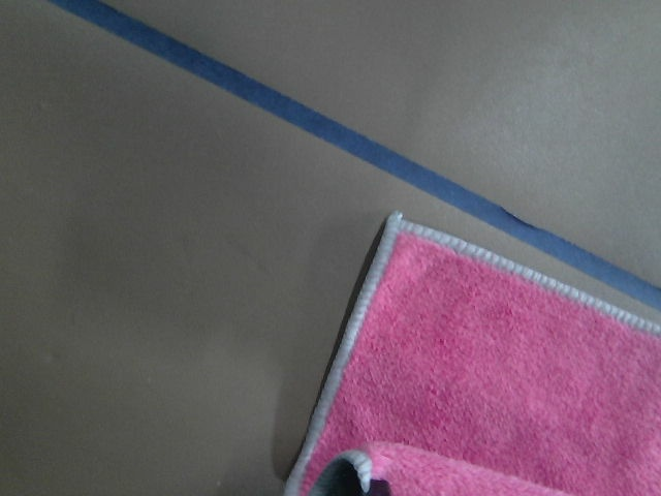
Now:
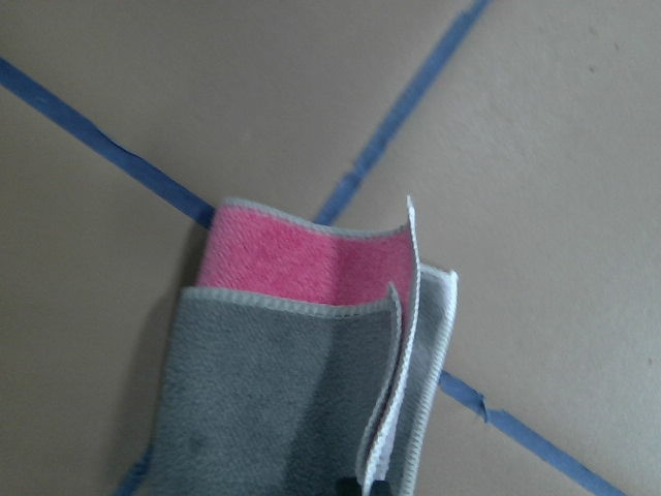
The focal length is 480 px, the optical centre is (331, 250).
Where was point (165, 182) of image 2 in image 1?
[576, 253]
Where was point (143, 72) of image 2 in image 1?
[537, 153]
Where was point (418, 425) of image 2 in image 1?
out of view
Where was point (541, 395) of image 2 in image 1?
out of view
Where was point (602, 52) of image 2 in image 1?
out of view
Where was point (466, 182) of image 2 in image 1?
out of view
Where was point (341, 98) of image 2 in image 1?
out of view
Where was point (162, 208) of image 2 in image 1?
[578, 278]
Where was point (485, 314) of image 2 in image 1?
out of view
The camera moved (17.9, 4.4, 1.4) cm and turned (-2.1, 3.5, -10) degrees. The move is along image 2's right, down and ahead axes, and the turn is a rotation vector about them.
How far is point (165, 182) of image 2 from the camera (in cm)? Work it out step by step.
Match in image 1: (576, 253)
Lens distortion: small
Without the rotation = (576, 253) rotated by (2.1, -3.5, 10) degrees = (537, 274)
Parallax in x = 537 - 165 = 372 px
Pixels from centre = 537 - 331 = 206 px
Depth = (focal length × move right - pixels from centre × move ahead) / parallax = (480 × 17.9 - 206 × 1.4) / 372 = (8592 - 288.4) / 372 = 8303.6 / 372 = 22.3 cm
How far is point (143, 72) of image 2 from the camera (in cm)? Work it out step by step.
Match in image 1: (537, 153)
Lens distortion: small
Without the rotation = (537, 153) rotated by (2.1, -3.5, 10) degrees = (519, 171)
Parallax in x = 519 - 143 = 376 px
Pixels from centre = 519 - 331 = 188 px
Depth = (focal length × move right - pixels from centre × move ahead) / parallax = (480 × 17.9 - 188 × 1.4) / 376 = (8592 - 263.2) / 376 = 8328.8 / 376 = 22.2 cm
